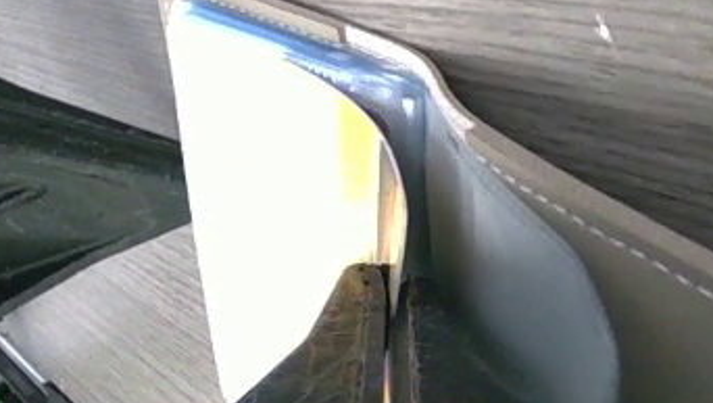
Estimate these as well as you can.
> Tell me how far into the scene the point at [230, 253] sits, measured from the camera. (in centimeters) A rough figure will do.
It's roughly 20 cm from the lens.
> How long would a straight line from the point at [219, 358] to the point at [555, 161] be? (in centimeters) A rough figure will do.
Estimated: 11 cm.
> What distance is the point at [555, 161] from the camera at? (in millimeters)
Roughly 127 mm from the viewpoint.
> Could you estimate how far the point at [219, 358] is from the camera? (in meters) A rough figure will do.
I'd estimate 0.21 m.
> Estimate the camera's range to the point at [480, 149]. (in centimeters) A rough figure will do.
Roughly 13 cm.
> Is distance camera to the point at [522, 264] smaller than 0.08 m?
No
